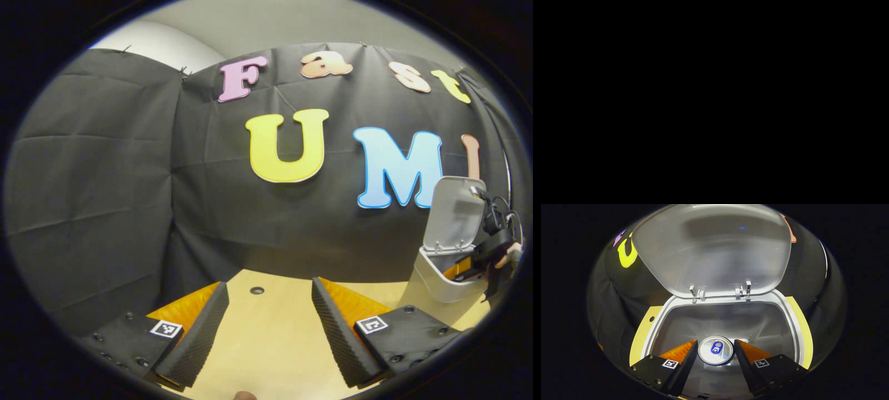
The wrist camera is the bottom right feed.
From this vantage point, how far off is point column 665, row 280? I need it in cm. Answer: 11.9 cm, roughly.
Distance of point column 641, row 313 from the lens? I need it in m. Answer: I'd say 0.632 m.
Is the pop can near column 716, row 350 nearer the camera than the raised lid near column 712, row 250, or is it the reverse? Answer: The raised lid is nearer the lens.
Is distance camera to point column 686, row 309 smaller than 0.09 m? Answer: no
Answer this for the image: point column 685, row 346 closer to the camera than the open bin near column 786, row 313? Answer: no
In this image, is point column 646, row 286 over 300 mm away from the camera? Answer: yes
